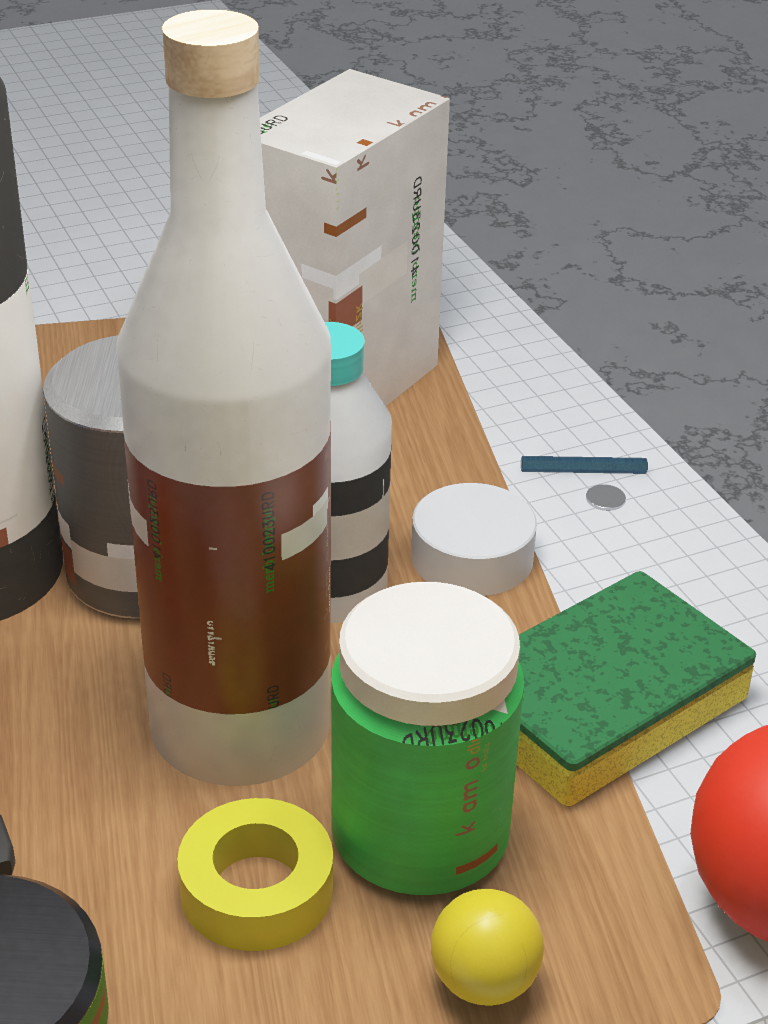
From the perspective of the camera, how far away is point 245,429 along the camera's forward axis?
57.4cm

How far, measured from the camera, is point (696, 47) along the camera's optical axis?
297.9 centimetres

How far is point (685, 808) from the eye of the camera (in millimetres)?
675

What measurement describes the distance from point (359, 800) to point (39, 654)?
19.6 cm

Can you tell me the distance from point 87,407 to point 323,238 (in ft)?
0.543

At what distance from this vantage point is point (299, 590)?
0.630 m

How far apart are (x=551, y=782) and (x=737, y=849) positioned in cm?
10.2

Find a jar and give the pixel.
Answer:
(425, 737)

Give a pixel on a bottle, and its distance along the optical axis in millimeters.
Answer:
(227,440), 576 millimeters

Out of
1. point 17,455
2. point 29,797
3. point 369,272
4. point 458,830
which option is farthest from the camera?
point 369,272

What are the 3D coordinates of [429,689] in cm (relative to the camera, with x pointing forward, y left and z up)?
(57.4, -1.6, -6.1)

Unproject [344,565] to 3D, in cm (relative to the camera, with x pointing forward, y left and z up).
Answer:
(74.0, 1.7, -2.4)

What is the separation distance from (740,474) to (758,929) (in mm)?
1389

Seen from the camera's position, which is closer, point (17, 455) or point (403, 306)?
point (17, 455)

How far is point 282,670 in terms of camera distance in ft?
2.125

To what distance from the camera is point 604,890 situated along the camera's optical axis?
2.096 ft

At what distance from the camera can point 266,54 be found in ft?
4.232

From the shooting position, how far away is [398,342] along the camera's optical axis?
0.886 metres

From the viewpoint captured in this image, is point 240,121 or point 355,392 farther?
point 355,392
